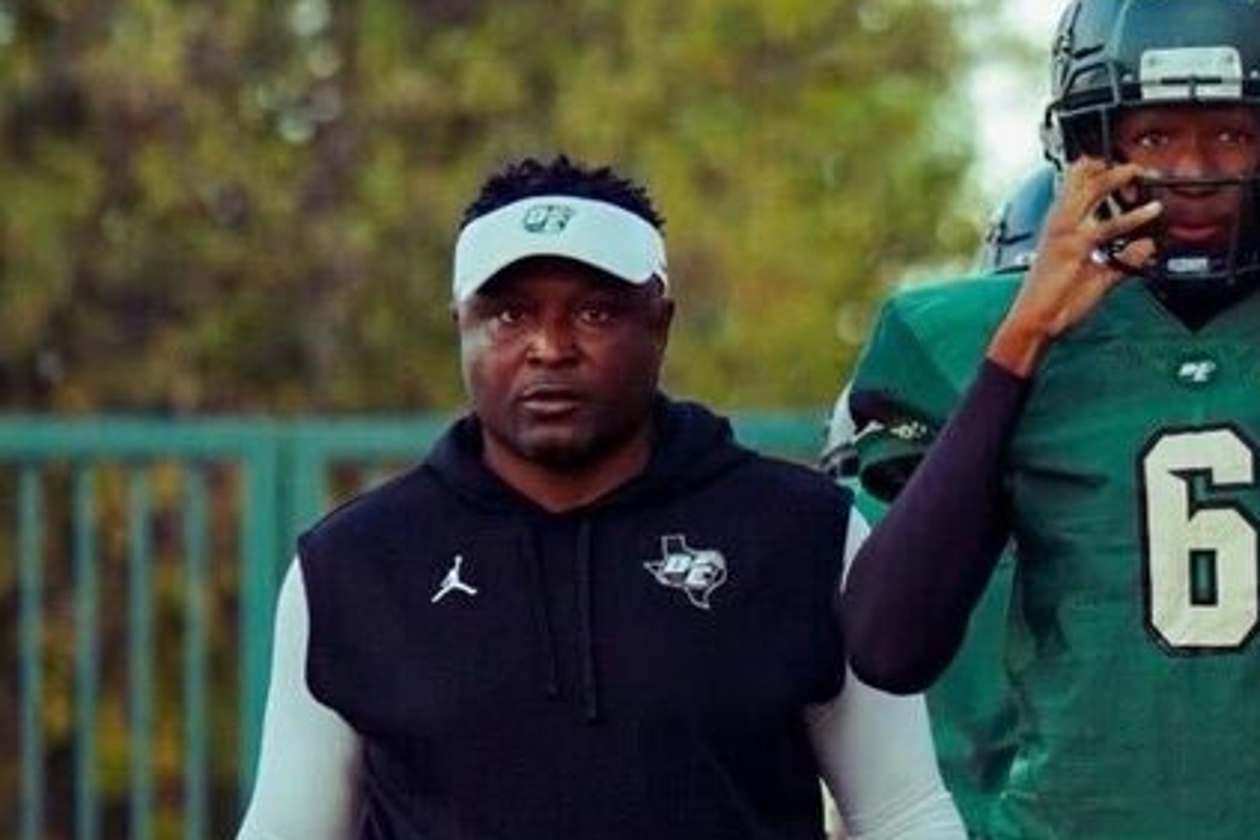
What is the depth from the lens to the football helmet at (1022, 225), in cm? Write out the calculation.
Edges: (1040, 163), (998, 273)
Physical size across the view ≈ 14.3 cm
Apparent size = sqrt((1040 - 998)^2 + (273 - 163)^2) = 118 px
Focal length ≈ 11570 px
Distance from the camera = focal length * physical size / apparent size = 11570 * 14.3 / 118 = 1402.1 cm
